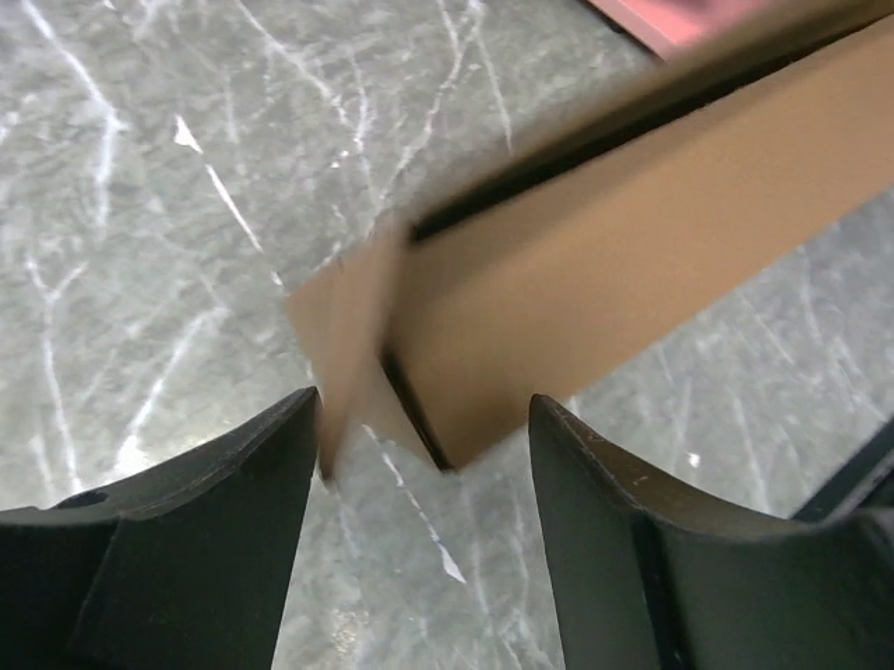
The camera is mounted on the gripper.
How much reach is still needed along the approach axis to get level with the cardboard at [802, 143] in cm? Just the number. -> 9.9
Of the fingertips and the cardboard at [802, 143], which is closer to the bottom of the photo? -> the fingertips
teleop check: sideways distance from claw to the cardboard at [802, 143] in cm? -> 13.3 right
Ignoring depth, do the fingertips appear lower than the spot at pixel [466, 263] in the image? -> yes
